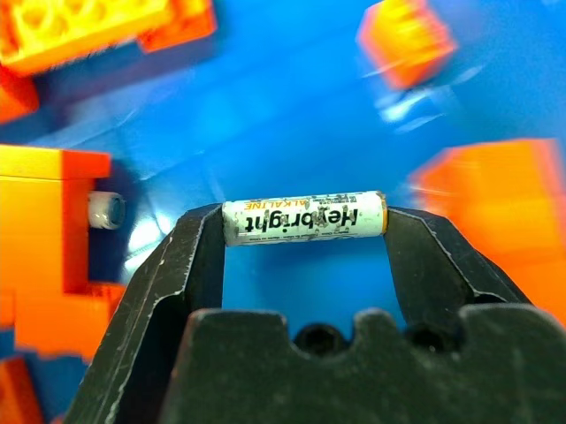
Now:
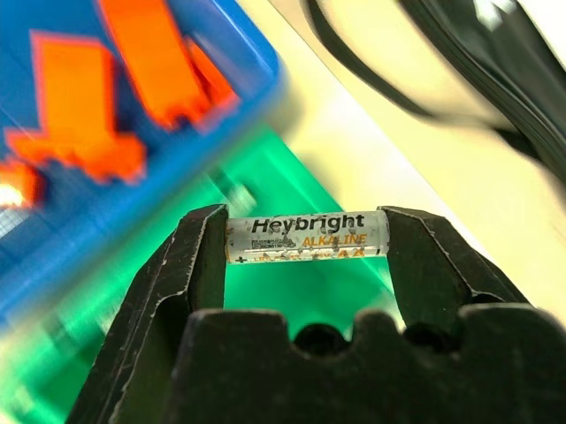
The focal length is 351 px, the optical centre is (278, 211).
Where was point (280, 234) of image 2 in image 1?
moved
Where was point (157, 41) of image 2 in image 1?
hidden
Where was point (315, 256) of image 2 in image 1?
moved
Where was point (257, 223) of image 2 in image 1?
moved
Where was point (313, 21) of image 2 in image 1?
out of view
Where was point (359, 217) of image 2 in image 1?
moved
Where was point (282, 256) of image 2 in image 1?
moved
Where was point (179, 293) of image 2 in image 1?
on the gripper
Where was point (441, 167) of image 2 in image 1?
out of view
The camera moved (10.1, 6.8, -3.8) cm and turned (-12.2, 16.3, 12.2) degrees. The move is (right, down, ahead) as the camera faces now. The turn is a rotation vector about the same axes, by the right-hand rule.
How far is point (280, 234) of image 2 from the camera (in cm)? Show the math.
Match in image 1: it moved, so can't triangulate
Estimated depth: about 10.4 cm
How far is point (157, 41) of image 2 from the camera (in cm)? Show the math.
Match in image 1: hidden, so can't triangulate
Estimated depth: about 17.6 cm
